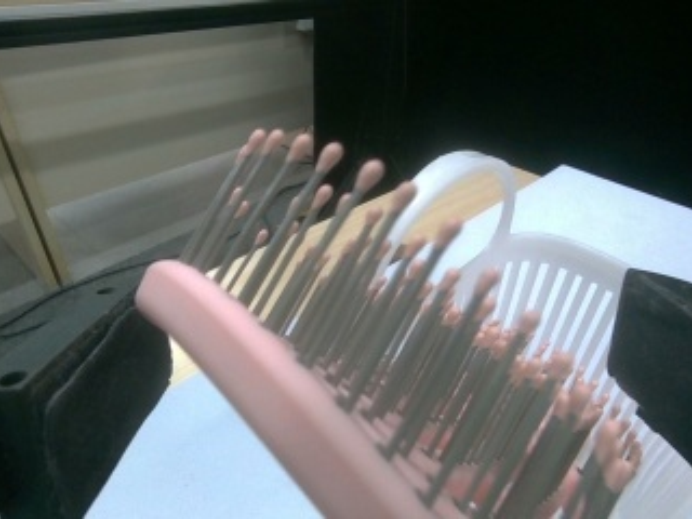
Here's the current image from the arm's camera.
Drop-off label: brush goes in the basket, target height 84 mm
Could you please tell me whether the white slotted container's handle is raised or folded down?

Raised

Give me the depth of the spot at 18,373. Measure in inches.

2.3

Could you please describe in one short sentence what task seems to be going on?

A gripper seems to be handling a pink hairbrush near a white slotted basket.

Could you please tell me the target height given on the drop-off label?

84 mm

Which of these is closer to the viewer: the spot at 398,117 or the basket at 554,282?

basket at 554,282

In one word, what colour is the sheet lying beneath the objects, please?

White

